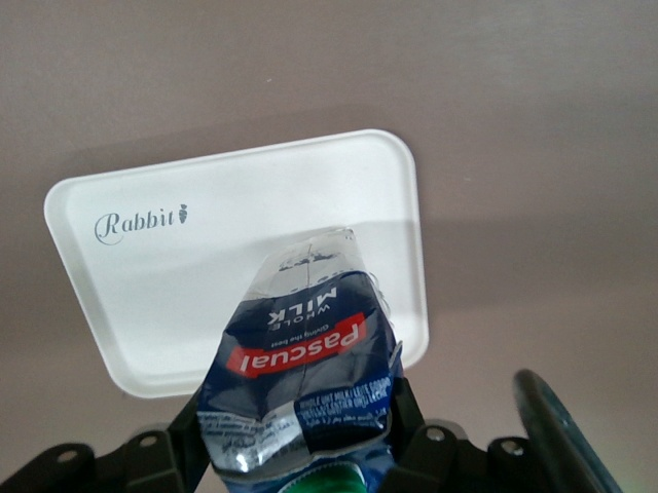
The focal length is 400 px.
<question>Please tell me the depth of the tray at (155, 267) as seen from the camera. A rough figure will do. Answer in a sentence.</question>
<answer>The camera is 35 cm from the tray at (155, 267).</answer>
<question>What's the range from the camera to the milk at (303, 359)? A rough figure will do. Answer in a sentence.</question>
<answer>The depth is 14 cm.</answer>
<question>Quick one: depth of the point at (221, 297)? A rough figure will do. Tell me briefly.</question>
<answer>Estimated at 36 cm.</answer>
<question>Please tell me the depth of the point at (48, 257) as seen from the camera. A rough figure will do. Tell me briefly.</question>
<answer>35 cm from the camera.</answer>
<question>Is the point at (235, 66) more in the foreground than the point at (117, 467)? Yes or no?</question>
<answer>no</answer>
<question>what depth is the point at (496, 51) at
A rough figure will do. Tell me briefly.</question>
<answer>Roughly 29 cm.</answer>
